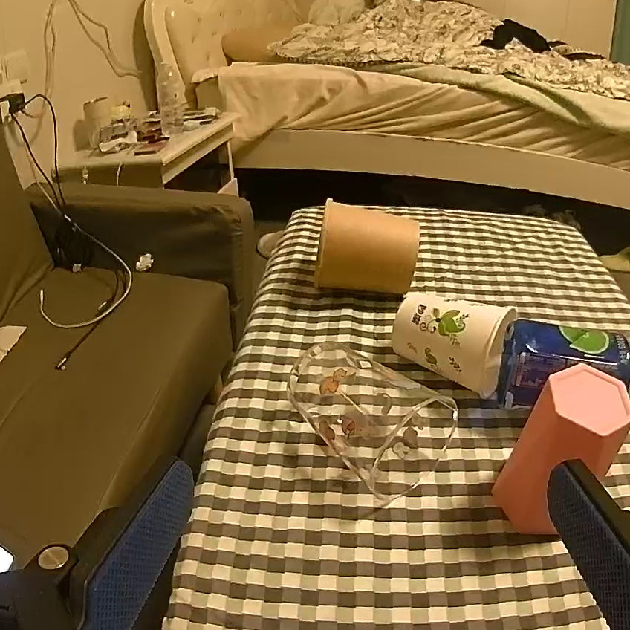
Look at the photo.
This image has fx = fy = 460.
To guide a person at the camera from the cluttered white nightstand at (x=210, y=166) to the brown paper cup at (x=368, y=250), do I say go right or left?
right
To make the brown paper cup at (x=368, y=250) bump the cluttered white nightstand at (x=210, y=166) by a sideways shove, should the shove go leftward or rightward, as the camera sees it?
leftward
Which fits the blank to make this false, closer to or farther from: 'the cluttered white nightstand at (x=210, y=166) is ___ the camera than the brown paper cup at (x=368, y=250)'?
closer to
